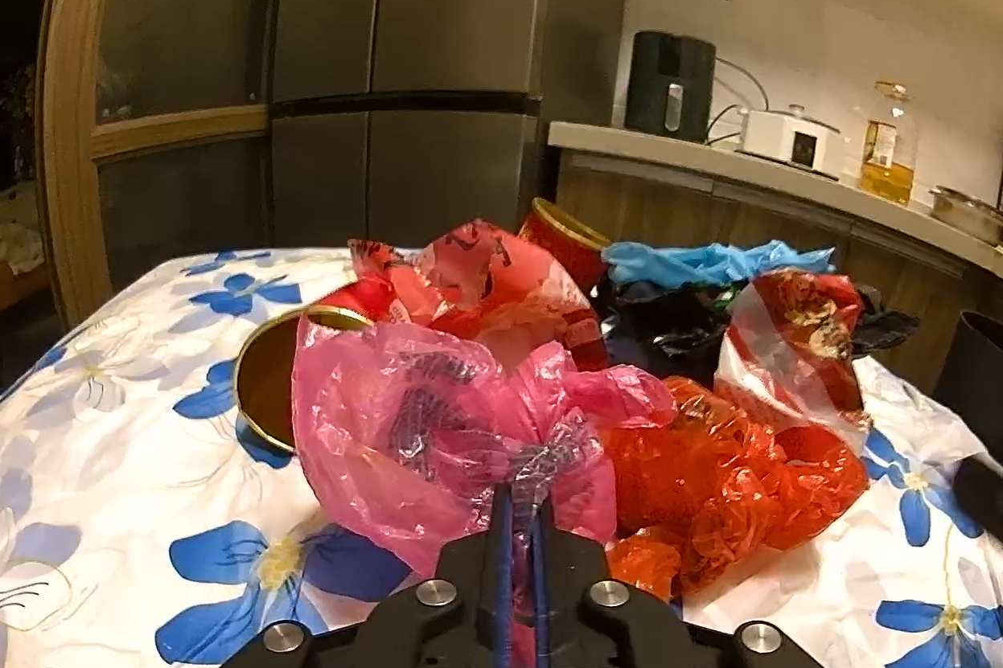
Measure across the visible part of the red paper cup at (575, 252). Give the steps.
Physical span ≈ 4.9 cm
Endpoints: (526, 219), (604, 271)
Apparent span = √((604 - 526)² + (271 - 219)²) = 94 px
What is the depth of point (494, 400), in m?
0.143
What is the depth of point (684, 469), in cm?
15.7
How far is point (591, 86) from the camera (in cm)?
108.4
